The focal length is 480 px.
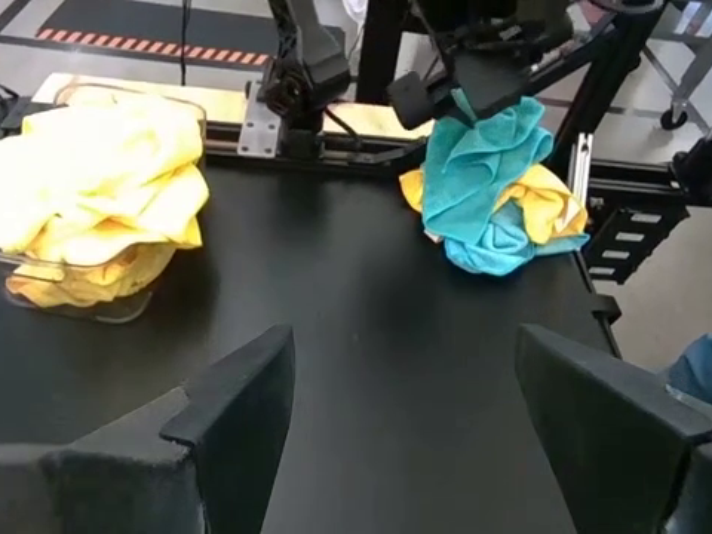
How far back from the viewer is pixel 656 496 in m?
0.063

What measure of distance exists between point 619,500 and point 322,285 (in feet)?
1.582

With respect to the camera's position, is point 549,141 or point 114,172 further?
point 549,141

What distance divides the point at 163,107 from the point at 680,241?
2.068 m

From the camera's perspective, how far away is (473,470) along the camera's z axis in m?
0.434

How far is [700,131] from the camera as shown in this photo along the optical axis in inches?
97.07

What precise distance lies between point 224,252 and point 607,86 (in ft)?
1.631

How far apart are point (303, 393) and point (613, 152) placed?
2324mm

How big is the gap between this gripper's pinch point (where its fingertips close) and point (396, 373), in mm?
389

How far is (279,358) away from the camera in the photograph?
9.0 cm

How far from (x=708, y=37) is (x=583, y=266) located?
2.364 m

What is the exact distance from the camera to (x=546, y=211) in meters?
0.587

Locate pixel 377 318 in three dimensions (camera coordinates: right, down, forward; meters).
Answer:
(0.024, 0.056, 0.527)

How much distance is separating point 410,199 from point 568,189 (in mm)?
215

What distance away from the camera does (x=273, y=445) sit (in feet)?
0.294

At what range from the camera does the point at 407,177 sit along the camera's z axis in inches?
25.14

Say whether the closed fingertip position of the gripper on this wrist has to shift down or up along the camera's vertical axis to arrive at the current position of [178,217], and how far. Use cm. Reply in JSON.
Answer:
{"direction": "up", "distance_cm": 6.6}

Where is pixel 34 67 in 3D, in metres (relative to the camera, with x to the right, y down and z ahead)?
(-1.390, -0.864, 2.095)

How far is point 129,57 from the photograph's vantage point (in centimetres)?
222.5

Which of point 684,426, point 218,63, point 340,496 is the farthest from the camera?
point 218,63

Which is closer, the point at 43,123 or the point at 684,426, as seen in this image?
the point at 684,426

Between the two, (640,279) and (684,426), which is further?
(640,279)

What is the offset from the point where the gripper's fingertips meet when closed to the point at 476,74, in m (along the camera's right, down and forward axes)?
(0.097, -0.193, 0.322)

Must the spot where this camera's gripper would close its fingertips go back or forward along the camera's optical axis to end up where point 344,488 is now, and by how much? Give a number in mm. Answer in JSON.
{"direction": "forward", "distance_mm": 302}

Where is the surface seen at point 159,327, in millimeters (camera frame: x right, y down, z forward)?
(-199, 61, 490)

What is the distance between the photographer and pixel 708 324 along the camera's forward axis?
1649 millimetres

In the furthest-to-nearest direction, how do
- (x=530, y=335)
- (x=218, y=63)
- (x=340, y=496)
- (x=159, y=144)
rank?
1. (x=218, y=63)
2. (x=159, y=144)
3. (x=340, y=496)
4. (x=530, y=335)
